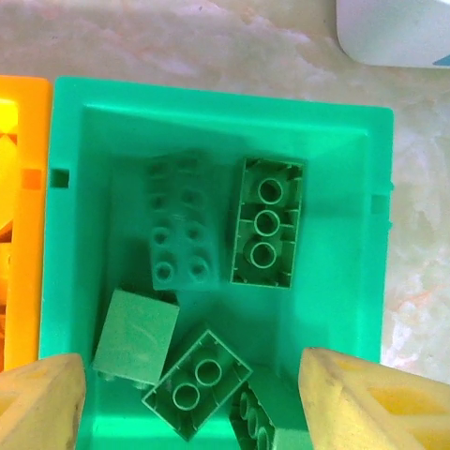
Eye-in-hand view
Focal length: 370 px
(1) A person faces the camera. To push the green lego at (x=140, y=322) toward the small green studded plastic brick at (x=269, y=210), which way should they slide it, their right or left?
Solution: Left
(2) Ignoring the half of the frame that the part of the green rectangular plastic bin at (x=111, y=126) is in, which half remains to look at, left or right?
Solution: Right
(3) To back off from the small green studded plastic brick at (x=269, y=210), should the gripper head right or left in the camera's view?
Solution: Left
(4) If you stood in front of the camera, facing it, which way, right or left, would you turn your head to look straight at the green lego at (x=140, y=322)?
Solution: Right
